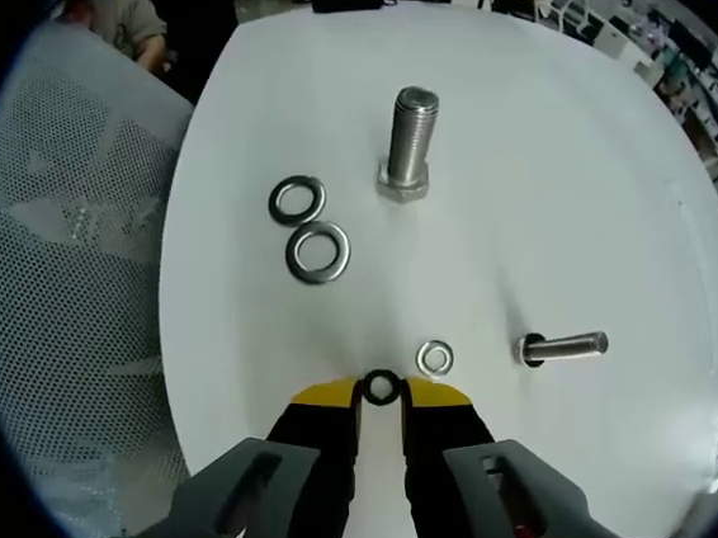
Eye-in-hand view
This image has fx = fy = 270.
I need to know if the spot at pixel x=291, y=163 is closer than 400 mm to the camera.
yes
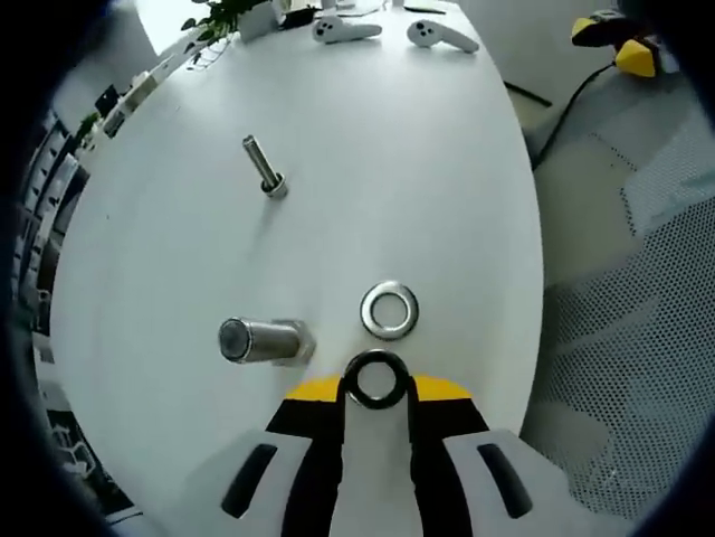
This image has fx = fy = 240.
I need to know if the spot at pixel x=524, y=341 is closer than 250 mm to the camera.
yes
